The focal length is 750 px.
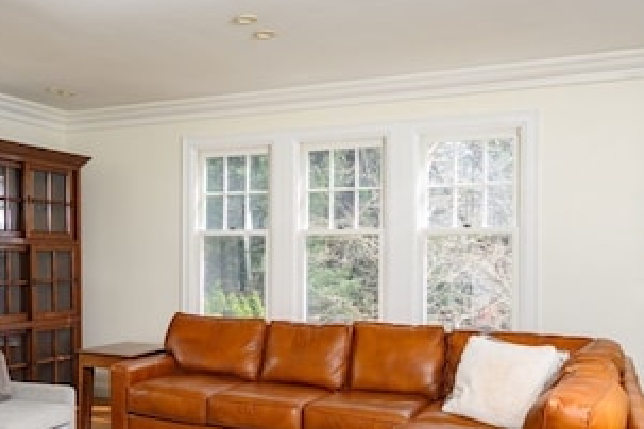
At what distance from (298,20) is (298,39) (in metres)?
0.37

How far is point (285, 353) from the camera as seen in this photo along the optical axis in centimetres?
490

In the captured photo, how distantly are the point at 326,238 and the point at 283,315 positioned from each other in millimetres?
687

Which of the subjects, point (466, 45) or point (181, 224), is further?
point (181, 224)

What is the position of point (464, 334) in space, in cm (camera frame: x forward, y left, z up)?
(474, -84, -74)

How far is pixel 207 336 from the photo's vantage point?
16.8ft

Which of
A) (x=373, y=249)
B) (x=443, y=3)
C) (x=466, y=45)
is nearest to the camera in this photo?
(x=443, y=3)

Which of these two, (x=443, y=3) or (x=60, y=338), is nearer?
(x=443, y=3)

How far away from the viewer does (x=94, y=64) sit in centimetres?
499

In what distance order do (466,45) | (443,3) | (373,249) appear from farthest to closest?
(373,249)
(466,45)
(443,3)

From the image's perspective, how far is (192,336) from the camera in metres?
5.17

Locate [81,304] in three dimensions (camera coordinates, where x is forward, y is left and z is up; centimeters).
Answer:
(643, 214, -80)

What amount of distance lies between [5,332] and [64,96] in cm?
196

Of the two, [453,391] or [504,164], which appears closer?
[453,391]

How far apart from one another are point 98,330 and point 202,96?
7.39ft

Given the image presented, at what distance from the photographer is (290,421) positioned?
4.19m

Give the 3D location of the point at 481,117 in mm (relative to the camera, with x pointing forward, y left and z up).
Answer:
(5553, -1065, 654)

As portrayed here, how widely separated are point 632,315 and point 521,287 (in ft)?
2.19

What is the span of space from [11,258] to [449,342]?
3.28 metres

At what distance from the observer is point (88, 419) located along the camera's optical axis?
518 cm

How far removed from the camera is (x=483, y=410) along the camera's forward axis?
390 centimetres

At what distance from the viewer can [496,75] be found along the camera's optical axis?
5463mm

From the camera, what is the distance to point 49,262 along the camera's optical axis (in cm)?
591
